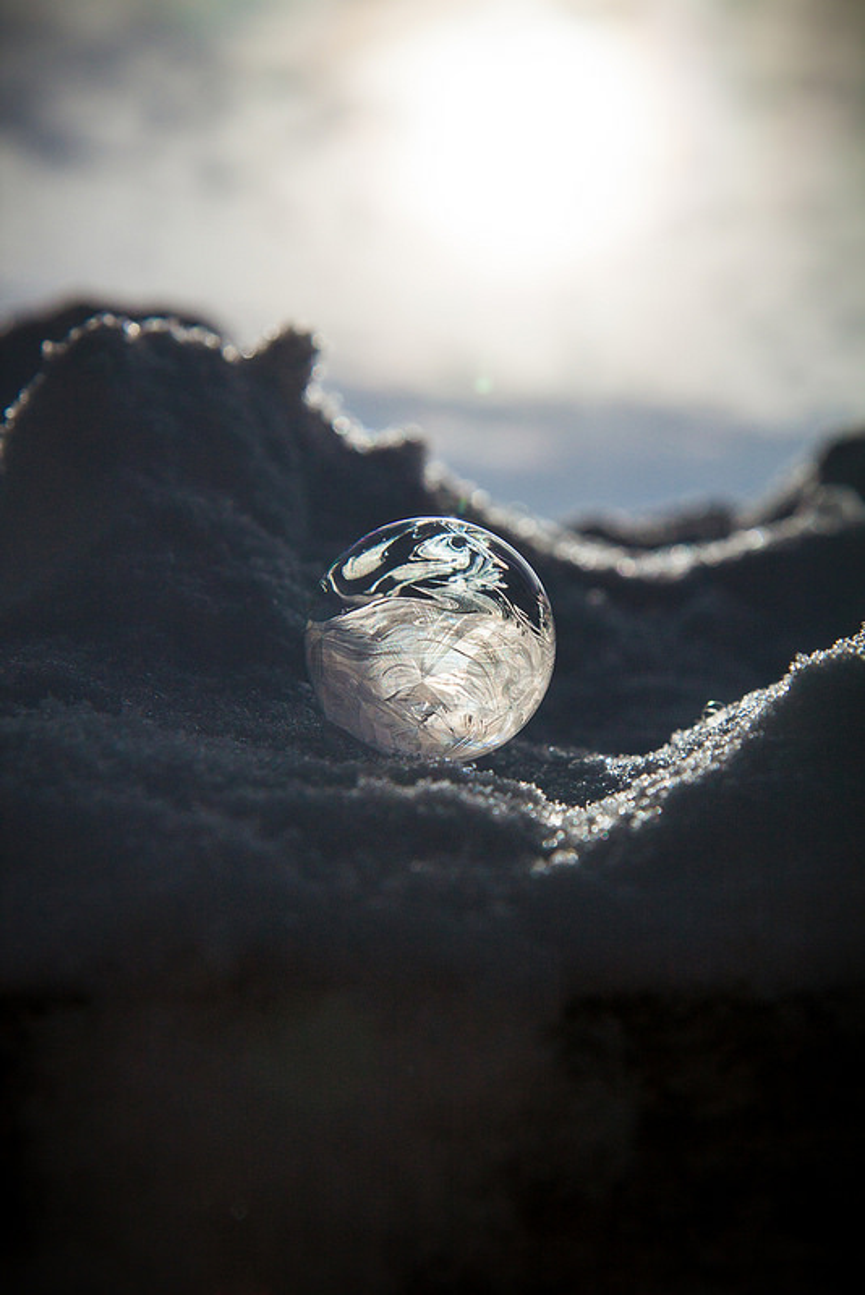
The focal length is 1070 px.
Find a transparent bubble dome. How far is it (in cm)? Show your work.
Location: (430, 640)
Endpoints: (306, 627), (553, 656)
Apparent size = √((553 - 306)² + (656 - 627)²) = 249 px
Actual size ≈ 4.0 cm
Depth = focal length · actual size / apparent size = 1070 · 4.0 / 249 = 17.2 cm
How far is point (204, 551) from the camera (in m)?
0.21
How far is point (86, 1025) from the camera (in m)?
0.12
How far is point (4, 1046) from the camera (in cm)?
11.6
